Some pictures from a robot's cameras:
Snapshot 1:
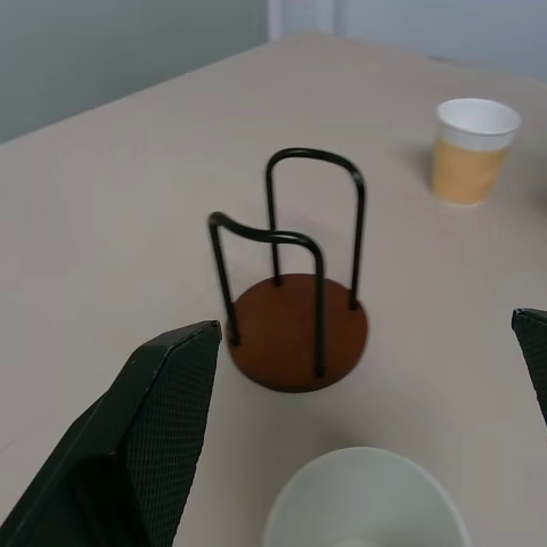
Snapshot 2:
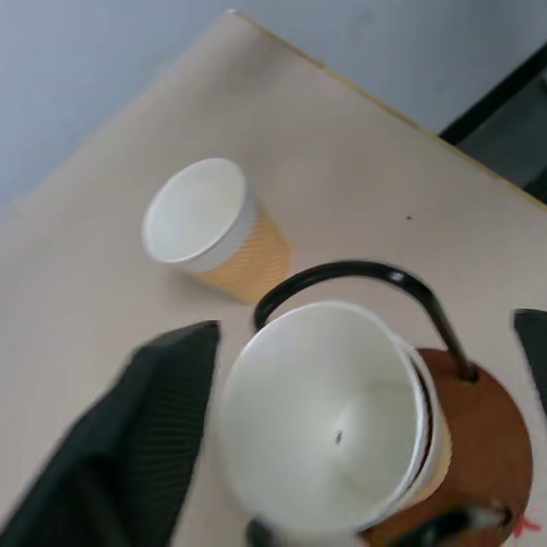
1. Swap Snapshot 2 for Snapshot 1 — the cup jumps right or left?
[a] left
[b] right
b
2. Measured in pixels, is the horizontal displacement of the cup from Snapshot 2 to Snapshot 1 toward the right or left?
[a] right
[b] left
a
